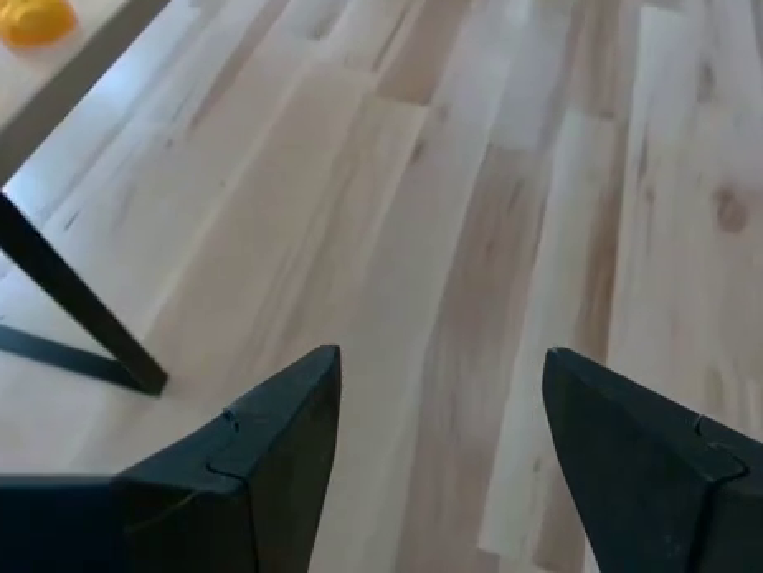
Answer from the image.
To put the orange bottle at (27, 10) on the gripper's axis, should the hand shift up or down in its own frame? up
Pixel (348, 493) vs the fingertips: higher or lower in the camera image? lower
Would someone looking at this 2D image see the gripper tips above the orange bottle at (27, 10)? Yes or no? no
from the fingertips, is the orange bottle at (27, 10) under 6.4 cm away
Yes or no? no
